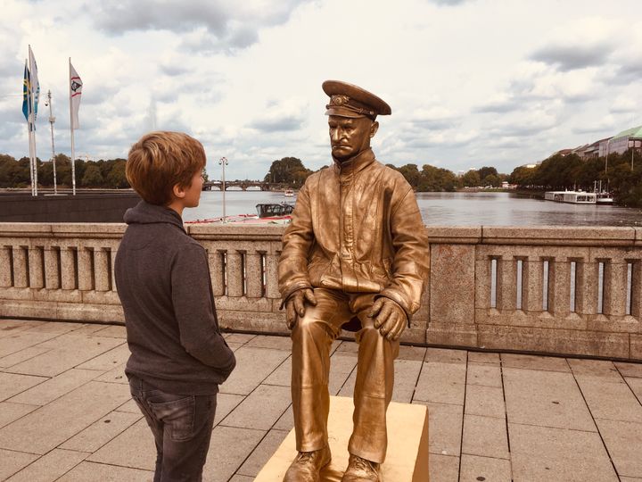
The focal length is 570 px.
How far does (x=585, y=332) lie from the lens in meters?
6.12

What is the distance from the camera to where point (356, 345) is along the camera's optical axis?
670 cm

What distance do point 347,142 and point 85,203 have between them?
934 inches

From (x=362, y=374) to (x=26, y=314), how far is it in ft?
21.9

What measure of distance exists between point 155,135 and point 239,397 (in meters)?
3.31

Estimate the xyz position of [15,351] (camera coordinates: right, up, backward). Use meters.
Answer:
(-3.51, -1.27, -6.50)

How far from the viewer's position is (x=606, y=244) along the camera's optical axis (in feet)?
19.6

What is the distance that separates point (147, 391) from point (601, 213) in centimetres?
7666

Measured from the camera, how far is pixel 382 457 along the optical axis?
2885 mm

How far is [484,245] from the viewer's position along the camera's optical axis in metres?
6.35

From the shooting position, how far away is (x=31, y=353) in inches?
253

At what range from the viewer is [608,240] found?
5934mm

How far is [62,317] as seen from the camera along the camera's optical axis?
788cm

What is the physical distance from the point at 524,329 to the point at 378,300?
3.79m

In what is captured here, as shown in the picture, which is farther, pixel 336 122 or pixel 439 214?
pixel 439 214

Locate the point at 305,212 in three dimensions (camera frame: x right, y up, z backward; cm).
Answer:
(-10, 18, -354)

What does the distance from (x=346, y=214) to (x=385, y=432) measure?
4.10ft

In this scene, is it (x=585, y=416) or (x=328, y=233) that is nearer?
(x=328, y=233)

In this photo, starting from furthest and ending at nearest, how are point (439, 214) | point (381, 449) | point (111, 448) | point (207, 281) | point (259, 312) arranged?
point (439, 214) > point (259, 312) > point (111, 448) > point (381, 449) > point (207, 281)

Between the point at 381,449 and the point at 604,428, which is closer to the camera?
the point at 381,449

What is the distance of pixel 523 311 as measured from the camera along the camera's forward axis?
20.7ft

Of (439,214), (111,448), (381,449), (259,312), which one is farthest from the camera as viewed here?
(439,214)

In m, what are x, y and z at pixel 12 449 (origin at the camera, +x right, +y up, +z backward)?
(-2.23, -1.51, -4.09)
